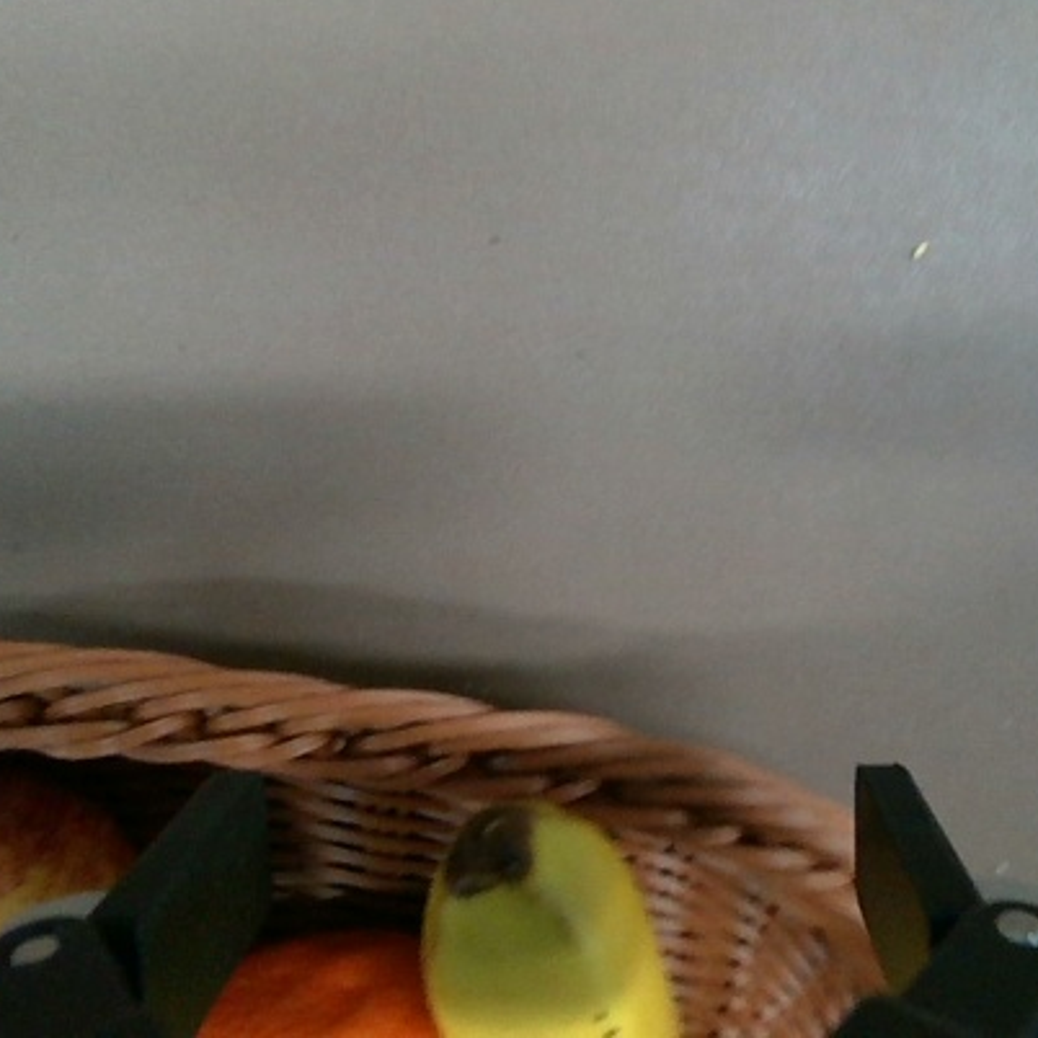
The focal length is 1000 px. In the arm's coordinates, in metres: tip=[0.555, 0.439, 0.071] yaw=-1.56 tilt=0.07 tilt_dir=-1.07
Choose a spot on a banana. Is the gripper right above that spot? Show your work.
Banana: at (548, 936)
Going straight down, the gripper lands at: (562, 786)
Gap right in the picture ≈ -0.002 m
Gap up in the picture ≈ -0.012 m
Picture right, in the arm's axes = (cos(yaw), sin(yaw)) = (cos(-1.56), sin(-1.56)) = (0.011, -1.000)
Picture up, in the arm's axes = (-sin(yaw), cos(yaw)) = (1.000, 0.011)
Move = gap right * picture right + gap up * picture up = -0.002 * (0.011, -1.000) + (-0.012) * (1.000, 0.011) = (-0.012, 0.002) m
Goal = tip + move = (0.555, 0.439) + (-0.012, 0.002) = (0.543, 0.441) m
Distance to move = sqrt((-0.012)^2 + 0.002^2) = 0.012 m
Lined up (within 0.02 m)? 0.012 < 0.02, so yes
